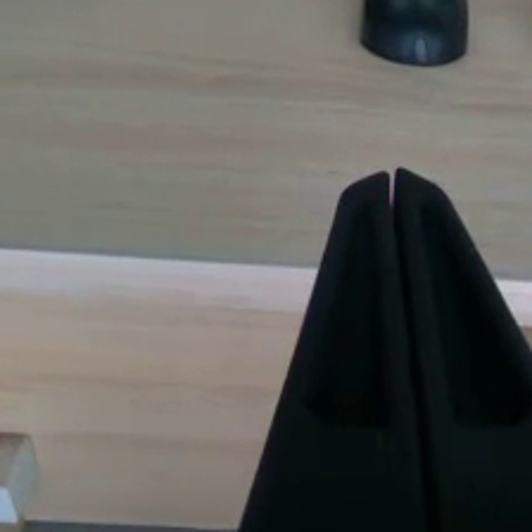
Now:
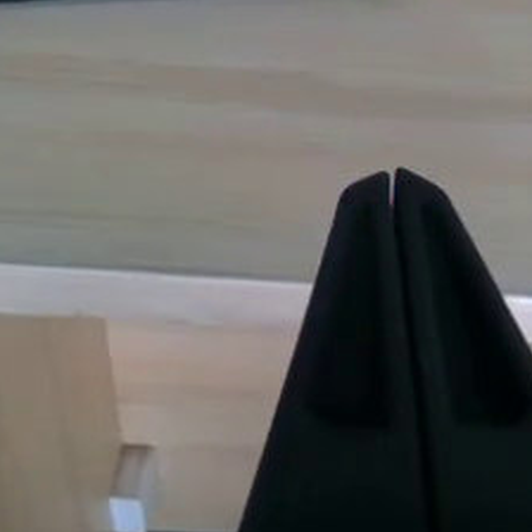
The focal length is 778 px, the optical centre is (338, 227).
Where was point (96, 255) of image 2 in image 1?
out of view
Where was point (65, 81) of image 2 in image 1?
out of view
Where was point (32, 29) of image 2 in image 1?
out of view
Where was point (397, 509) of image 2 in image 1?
on the gripper
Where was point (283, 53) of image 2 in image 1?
out of view
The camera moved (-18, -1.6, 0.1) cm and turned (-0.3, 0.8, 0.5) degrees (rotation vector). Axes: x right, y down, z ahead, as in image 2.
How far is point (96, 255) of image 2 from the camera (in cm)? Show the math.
Same point in image 1: out of view, so can't triangulate
Estimated depth ≈ 23.4 cm
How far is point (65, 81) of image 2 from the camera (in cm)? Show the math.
Same point in image 1: out of view, so can't triangulate
Estimated depth ≈ 31.8 cm
